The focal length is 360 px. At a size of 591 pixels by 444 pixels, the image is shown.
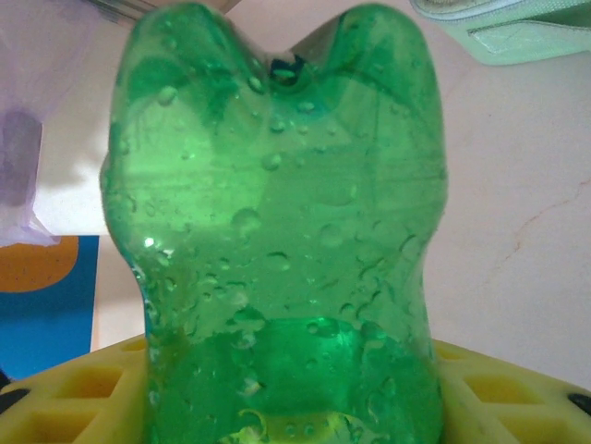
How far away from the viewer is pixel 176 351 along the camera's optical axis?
0.198ft

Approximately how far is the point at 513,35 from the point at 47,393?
9.96 inches

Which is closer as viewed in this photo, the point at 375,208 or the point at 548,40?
the point at 375,208

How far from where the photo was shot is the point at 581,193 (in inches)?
8.40

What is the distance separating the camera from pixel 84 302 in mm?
618

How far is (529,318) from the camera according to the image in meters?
0.229

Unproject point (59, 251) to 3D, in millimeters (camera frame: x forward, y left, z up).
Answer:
(594, 387, -48)

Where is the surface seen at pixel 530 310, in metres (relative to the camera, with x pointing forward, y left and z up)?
(0.229, -0.151, -0.056)

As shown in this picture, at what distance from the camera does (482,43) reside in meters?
0.218

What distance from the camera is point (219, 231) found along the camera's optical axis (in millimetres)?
59

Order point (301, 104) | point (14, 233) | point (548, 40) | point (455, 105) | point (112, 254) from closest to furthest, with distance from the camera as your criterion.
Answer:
point (301, 104) < point (548, 40) < point (455, 105) < point (14, 233) < point (112, 254)

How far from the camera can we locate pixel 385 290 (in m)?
0.060

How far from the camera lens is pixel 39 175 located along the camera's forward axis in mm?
303

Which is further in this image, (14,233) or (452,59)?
(14,233)

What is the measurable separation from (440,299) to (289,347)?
248mm

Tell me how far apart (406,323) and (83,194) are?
13.82 inches

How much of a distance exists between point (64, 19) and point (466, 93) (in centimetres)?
33.6

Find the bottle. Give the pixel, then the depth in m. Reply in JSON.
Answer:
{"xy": [278, 232], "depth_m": 0.058}
